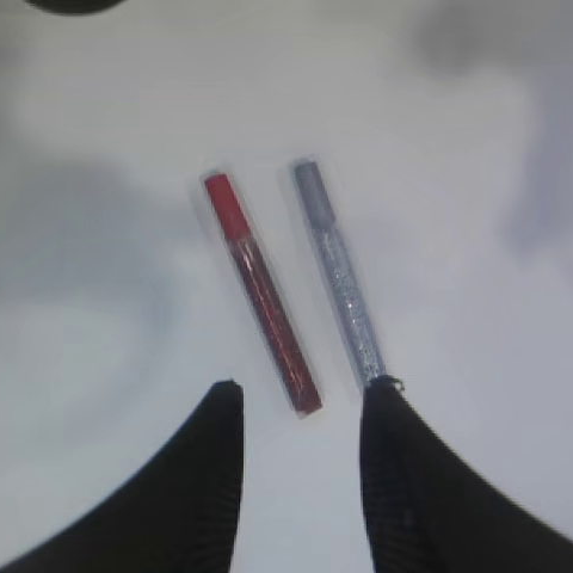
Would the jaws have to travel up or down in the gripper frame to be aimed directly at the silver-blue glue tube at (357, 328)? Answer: It's down in the gripper's frame.
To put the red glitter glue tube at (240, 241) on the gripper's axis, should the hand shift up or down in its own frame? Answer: It's down.
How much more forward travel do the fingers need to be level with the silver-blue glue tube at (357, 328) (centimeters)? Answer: Estimated 17.5 centimeters.
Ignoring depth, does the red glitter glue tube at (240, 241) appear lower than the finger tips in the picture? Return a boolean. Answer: False.
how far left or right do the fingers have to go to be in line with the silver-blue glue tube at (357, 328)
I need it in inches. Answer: 1.2 inches right or so.
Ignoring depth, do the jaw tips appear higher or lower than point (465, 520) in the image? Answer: The jaw tips are higher in the image.
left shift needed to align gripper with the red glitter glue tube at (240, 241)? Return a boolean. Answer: true
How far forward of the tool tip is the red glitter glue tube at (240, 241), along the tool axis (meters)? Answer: Something like 0.179 meters.
